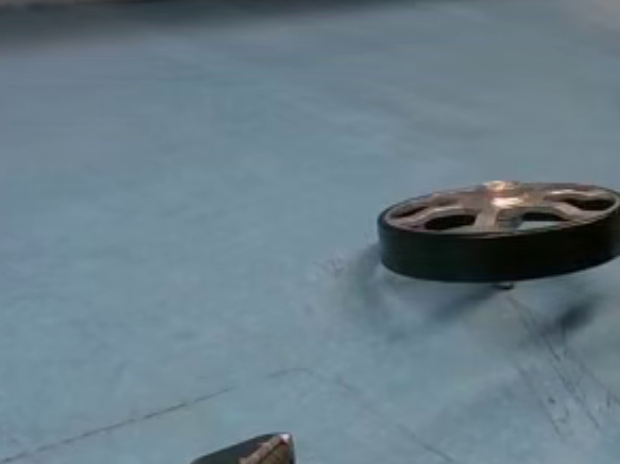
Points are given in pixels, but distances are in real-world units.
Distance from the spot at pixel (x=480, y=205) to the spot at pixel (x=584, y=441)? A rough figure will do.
Approximately 0.10 m.
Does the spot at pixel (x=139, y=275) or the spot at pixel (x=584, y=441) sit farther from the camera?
The spot at pixel (x=139, y=275).
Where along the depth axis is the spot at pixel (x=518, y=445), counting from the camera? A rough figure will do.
Approximately 0.20 m.
